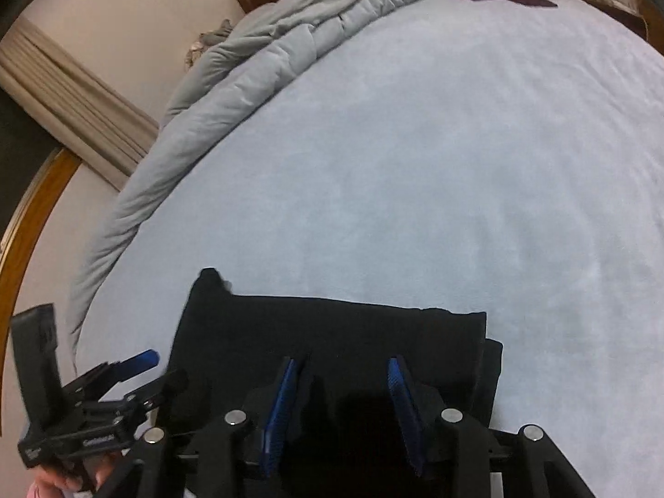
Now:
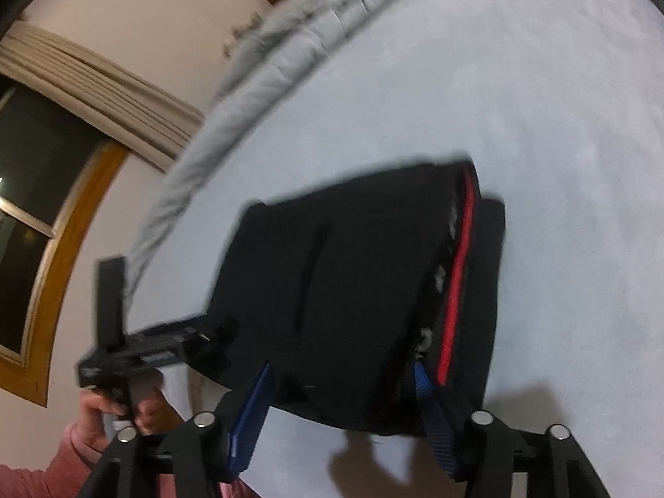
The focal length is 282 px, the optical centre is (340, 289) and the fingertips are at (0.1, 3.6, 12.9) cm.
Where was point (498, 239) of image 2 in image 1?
[495, 374]
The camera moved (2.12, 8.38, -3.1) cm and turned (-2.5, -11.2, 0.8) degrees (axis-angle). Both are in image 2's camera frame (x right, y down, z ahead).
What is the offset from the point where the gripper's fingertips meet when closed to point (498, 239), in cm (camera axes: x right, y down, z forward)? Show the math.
In image 1: (495, 374)
Lens distortion: too large to triangulate
Estimated depth ≈ 16.0 cm
Right of the camera ≈ 10.2 cm
Down from the camera ≈ -3.3 cm
Offset = (right, down, depth) − fingertips = (10.2, -3.3, 16.0) − (0.1, 3.6, 12.9) = (10.1, -6.9, 3.1) cm
Would closing now pinch that exact spot? no
